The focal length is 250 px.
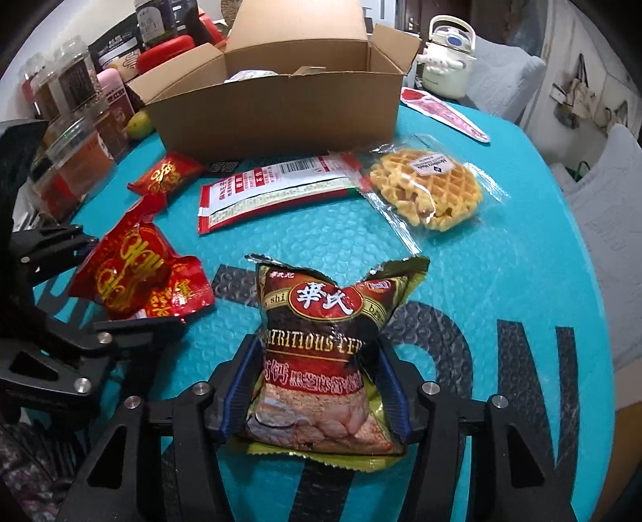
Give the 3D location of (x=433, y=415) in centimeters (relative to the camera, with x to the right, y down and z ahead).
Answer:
(3.6, 4.3, 6.0)

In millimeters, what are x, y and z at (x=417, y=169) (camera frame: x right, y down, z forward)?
(74, -76, 158)

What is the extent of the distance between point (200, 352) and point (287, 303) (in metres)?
0.073

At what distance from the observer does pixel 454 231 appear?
16.0 centimetres

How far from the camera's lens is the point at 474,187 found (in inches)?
6.01

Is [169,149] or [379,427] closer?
[379,427]

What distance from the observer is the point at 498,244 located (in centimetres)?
15.1

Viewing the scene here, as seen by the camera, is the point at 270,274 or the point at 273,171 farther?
the point at 273,171

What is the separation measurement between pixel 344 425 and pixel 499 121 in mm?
452

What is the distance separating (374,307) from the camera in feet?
0.297

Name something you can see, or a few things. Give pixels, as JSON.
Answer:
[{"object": "cream kettle", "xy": [445, 56]}]

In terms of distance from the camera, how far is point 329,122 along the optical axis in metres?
0.179

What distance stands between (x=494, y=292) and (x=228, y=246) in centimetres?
18.3

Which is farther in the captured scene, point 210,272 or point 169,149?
point 169,149

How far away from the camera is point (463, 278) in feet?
0.459

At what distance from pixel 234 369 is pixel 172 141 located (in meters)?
0.231

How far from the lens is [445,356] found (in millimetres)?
117

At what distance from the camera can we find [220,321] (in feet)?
0.440
